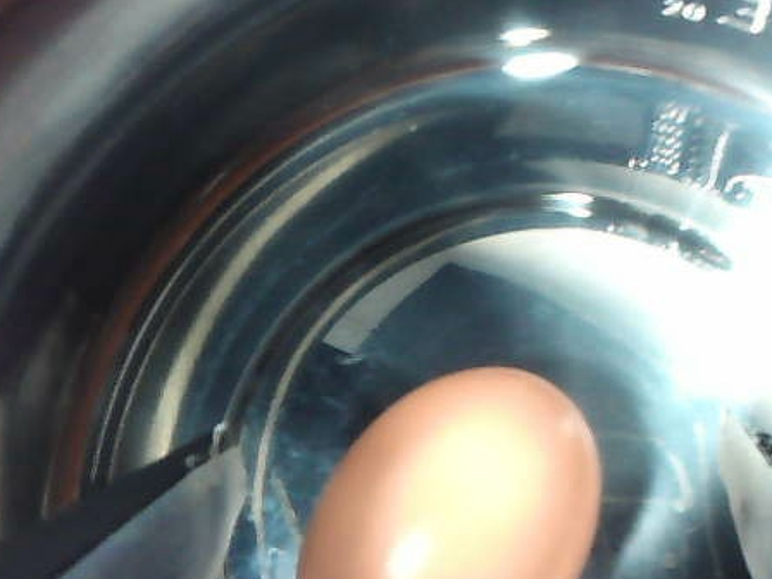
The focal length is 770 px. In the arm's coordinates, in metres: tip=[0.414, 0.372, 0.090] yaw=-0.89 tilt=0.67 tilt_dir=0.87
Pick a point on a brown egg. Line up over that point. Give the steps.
Brown egg: pixel (450, 531)
Where the gripper would land: (485, 447)
Error right in the picture ≈ -0.002 m
Error up in the picture ≈ -0.014 m
Picture right, in the arm's axes = (cos(yaw), sin(yaw)) = (cos(-0.89), sin(-0.89)) = (0.629, -0.777)
Picture up, in the arm's axes = (-sin(yaw), cos(yaw)) = (0.777, 0.629)
Move = error right × picture right + error up × picture up = -0.002 × (0.629, -0.777) + (-0.014) × (0.777, 0.629) = (-0.012, -0.007) m
Goal = tip + move = (0.414, 0.372) + (-0.012, -0.007) = (0.402, 0.365) m
Length of the move = √((-0.012)² + (-0.007)²) = 0.014 m
Lined up before the move (within 0.02 m)? 0.014 < 0.02, so yes
